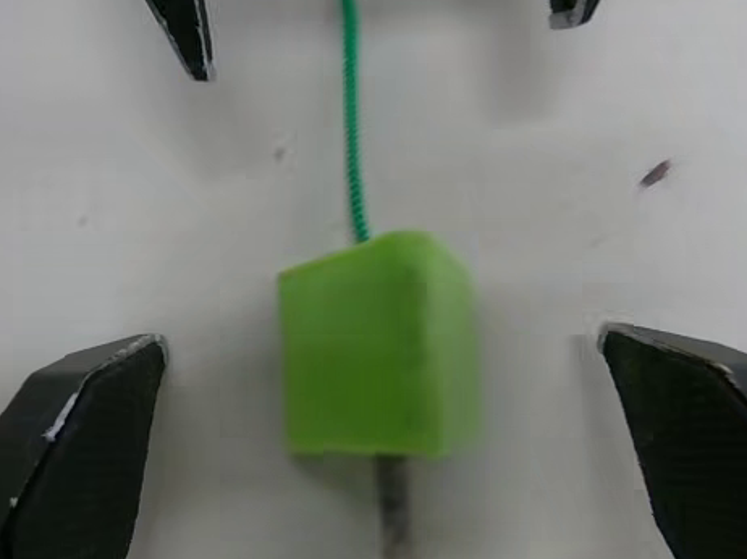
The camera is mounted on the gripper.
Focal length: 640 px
- the lime-green block at column 379, row 325 grip opening (mm): 31
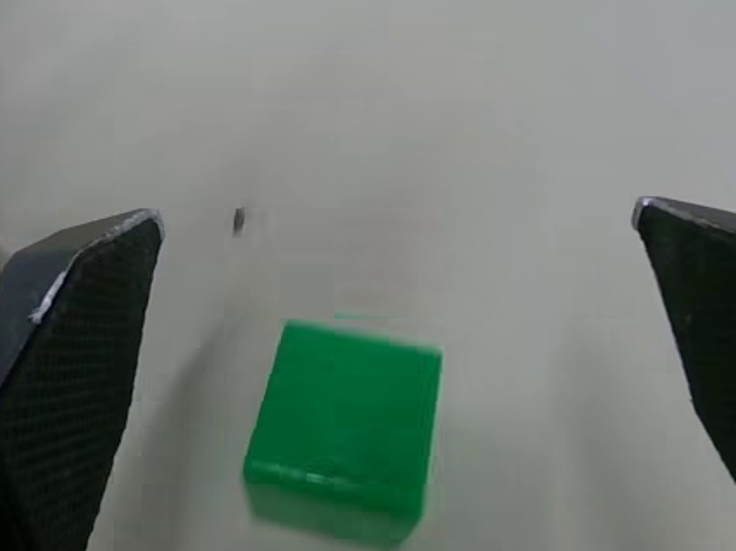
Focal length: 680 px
- the green block at column 336, row 464 grip opening (mm): 26
